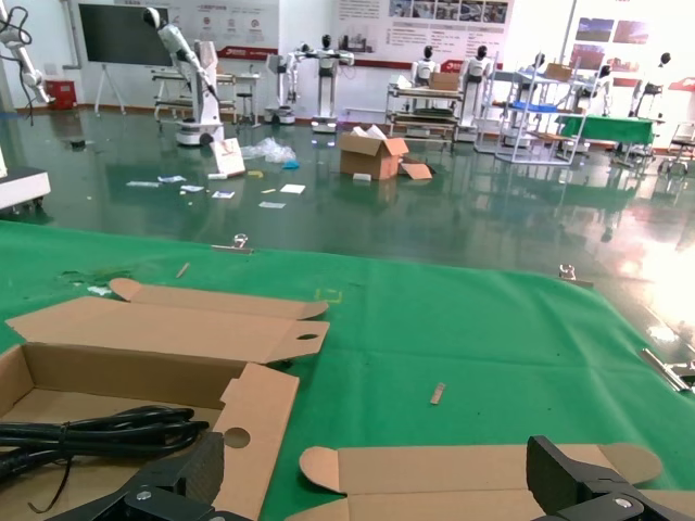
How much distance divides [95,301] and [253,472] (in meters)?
0.37

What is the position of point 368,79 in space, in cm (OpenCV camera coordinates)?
(24.7, -240.7, 555.6)

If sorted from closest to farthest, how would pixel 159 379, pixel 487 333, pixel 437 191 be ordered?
pixel 159 379 → pixel 487 333 → pixel 437 191

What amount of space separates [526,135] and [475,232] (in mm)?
2594

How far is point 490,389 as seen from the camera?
465 mm

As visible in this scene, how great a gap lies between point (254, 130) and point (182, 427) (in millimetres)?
5562

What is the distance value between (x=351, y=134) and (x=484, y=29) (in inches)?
101.64

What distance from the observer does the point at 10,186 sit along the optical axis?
245.1 cm

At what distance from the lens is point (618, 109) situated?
5.05 metres

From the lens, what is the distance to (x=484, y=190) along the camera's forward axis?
3943mm

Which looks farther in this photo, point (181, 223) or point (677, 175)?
point (677, 175)

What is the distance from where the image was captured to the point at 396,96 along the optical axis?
520.2 centimetres

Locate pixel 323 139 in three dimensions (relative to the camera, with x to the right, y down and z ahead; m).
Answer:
(-0.340, -1.578, 5.414)

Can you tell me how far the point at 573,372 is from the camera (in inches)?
19.59

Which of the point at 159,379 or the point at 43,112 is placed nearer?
the point at 159,379

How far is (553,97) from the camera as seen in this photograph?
4.89 metres

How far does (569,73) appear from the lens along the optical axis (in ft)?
14.59

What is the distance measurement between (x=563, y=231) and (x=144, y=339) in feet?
10.57

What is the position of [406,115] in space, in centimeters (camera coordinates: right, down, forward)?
(70.9, -184.4, 529.5)

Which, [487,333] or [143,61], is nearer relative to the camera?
[487,333]

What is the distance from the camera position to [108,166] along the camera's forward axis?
3809 mm

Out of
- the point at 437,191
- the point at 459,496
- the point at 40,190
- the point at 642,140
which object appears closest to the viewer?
the point at 459,496

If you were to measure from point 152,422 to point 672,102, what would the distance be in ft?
20.92
